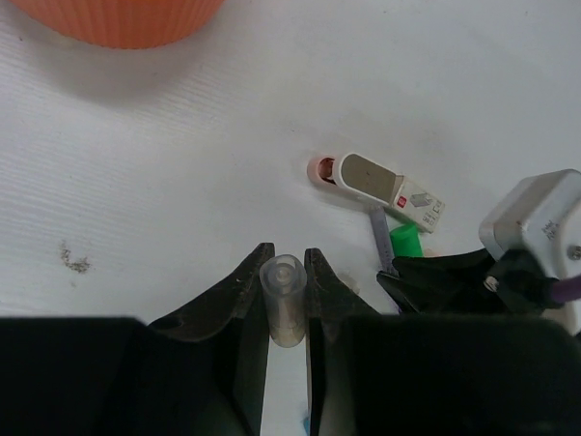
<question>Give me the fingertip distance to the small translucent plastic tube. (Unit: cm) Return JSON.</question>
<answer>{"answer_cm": 3.4}</answer>
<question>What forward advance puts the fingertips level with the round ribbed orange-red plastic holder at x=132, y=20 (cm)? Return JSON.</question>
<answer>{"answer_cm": 9.5}</answer>
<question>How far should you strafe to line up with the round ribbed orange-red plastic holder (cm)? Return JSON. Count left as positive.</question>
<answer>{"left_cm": 7.3}</answer>
